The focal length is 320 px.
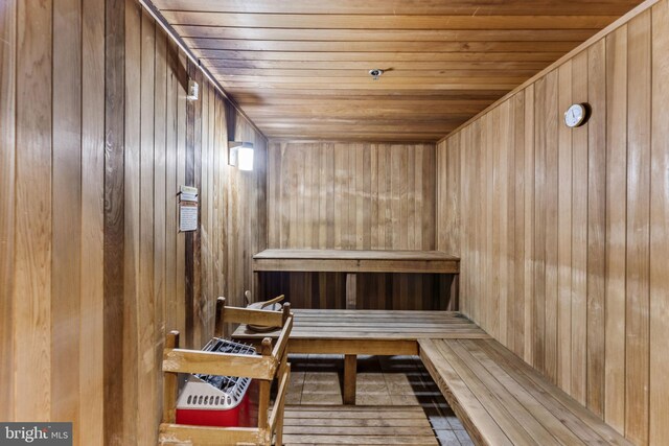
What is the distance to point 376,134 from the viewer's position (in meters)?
3.48

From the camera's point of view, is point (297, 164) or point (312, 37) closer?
point (312, 37)

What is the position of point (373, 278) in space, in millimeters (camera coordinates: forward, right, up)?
(3910, 481, -679)

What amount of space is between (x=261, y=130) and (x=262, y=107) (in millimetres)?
816

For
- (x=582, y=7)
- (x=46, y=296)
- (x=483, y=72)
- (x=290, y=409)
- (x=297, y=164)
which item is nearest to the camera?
(x=46, y=296)

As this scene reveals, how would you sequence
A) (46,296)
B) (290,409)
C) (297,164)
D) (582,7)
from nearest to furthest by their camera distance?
(46,296), (582,7), (290,409), (297,164)

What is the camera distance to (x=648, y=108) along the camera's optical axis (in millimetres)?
1278

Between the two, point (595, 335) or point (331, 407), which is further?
point (331, 407)

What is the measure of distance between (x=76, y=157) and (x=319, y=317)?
8.09ft

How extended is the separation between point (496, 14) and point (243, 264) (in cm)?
248

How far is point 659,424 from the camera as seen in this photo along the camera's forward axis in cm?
123

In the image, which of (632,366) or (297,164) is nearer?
(632,366)

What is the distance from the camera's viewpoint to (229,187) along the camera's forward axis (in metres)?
2.44

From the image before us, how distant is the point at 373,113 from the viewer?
275 cm

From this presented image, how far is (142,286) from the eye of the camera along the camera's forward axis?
4.30ft

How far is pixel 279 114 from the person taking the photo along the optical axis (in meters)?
2.83

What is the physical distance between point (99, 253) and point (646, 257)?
206 centimetres

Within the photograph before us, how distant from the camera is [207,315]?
1993 millimetres

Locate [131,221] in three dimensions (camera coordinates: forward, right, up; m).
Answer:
(1.23, -0.78, 0.00)

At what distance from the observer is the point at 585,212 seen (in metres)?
1.59

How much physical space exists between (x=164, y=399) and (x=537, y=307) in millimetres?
2091

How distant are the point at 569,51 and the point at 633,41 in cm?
34

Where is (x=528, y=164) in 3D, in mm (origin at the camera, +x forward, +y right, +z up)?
(2045, 1243, 375)
